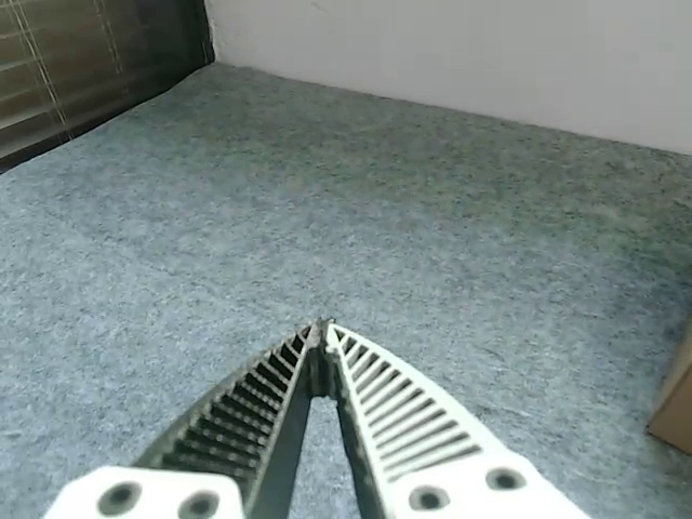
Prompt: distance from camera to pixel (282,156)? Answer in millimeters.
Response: 411

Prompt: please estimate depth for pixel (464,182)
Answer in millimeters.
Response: 373

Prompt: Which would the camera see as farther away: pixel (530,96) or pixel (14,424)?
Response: pixel (530,96)

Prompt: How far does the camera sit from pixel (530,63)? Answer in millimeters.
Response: 410

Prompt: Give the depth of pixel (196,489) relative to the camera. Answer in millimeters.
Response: 71

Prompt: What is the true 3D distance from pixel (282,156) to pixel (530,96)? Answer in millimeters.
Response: 221

